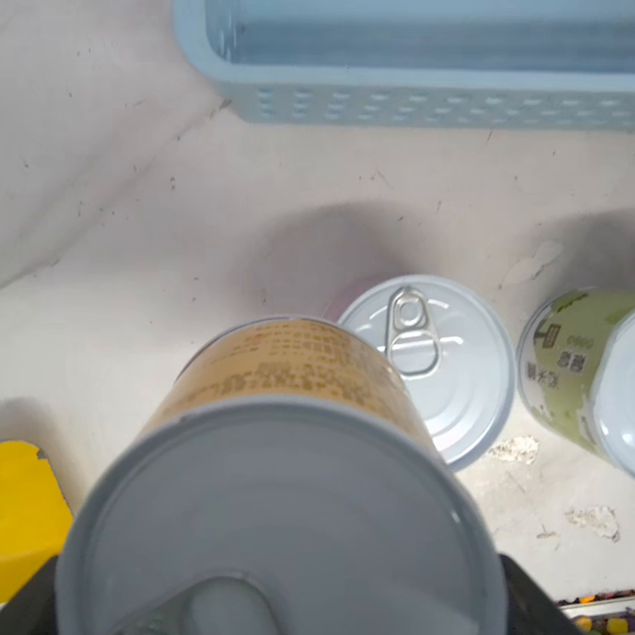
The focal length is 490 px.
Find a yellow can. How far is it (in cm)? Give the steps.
Location: (278, 541)
Opposite edges: (70, 533), (488, 533)
Size in the image = 488 − 70 = 418 px
Actual size ≈ 6.8 cm
Depth = focal length × actual size ÷ size in the image = 490 × 6.8 ÷ 418 = 8.0 cm
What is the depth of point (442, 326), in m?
0.189
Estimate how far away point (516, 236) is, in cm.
24.6
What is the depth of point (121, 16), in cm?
23.6
